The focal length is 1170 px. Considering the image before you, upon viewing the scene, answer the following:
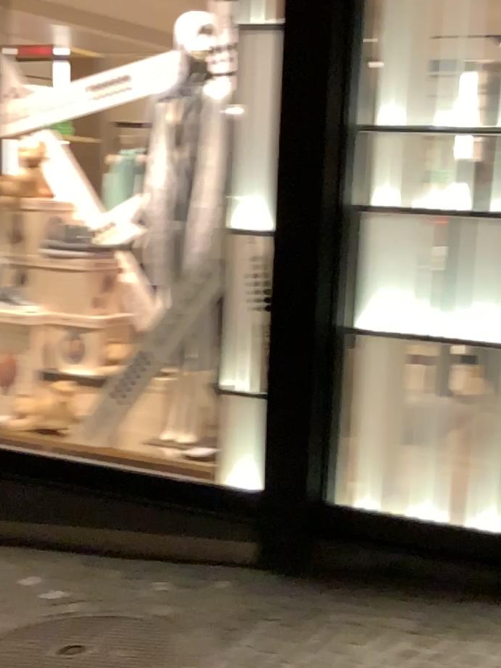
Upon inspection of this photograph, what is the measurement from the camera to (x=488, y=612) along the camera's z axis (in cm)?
397

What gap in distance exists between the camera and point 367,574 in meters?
4.37

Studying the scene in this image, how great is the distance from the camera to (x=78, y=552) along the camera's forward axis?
4.93m

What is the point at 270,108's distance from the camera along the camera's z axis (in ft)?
14.6
